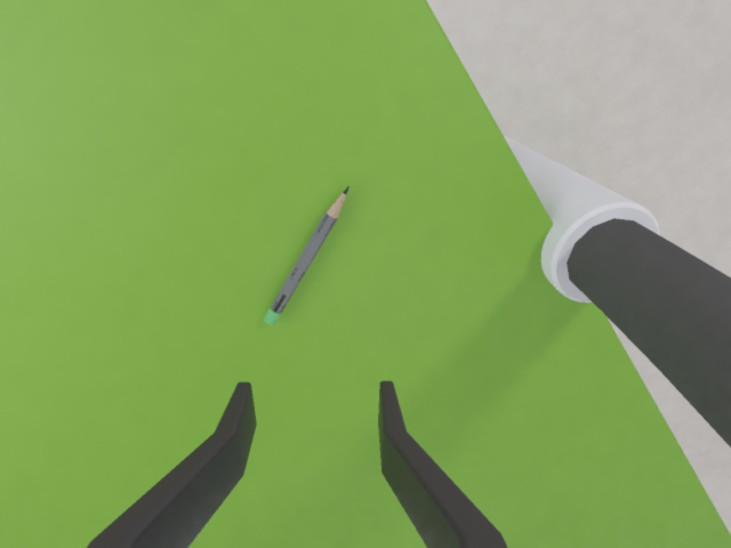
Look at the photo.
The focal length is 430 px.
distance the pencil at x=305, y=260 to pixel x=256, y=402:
161 mm
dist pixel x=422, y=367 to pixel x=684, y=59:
1365 mm
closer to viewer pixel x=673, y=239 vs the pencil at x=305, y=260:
The pencil at x=305, y=260
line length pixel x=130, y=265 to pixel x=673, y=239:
1728 mm
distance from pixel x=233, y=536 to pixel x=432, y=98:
508 mm
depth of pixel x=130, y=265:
325 mm
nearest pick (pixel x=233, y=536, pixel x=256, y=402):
Pixel x=256, y=402
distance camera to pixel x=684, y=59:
1221 mm
